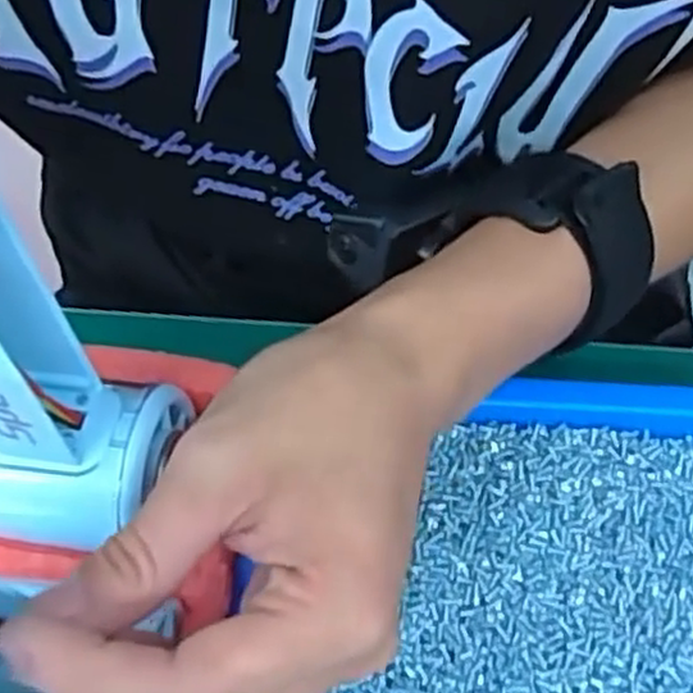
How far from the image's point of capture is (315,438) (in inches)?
7.41

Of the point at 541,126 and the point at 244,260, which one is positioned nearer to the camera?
the point at 541,126

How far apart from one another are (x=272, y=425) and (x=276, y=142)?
0.489 ft

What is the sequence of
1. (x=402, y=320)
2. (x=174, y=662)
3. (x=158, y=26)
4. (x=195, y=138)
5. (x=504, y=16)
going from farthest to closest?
(x=195, y=138) → (x=158, y=26) → (x=504, y=16) → (x=402, y=320) → (x=174, y=662)

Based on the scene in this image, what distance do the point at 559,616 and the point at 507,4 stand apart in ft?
0.58

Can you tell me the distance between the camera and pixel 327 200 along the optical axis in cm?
32.6

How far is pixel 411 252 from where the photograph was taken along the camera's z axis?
0.923 ft

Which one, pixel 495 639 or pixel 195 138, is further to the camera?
pixel 195 138

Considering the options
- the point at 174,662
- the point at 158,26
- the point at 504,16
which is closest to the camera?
the point at 174,662

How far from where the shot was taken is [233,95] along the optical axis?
0.980ft

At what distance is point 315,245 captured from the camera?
1.115 feet

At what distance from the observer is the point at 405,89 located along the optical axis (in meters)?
0.28

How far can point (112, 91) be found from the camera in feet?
0.99

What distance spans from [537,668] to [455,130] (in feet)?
0.55

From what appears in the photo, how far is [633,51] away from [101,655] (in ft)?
0.72

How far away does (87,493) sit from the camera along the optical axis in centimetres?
24.5

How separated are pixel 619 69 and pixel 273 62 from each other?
4.16 inches

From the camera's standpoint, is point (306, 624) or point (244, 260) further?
point (244, 260)

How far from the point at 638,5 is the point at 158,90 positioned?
15.0cm

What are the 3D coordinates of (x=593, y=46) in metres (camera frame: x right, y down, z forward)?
(0.073, -0.086, 0.266)

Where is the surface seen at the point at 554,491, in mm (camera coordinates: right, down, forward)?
(68, 48, 277)

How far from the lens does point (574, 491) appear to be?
278 mm

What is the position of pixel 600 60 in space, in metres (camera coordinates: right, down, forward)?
(0.076, -0.083, 0.269)
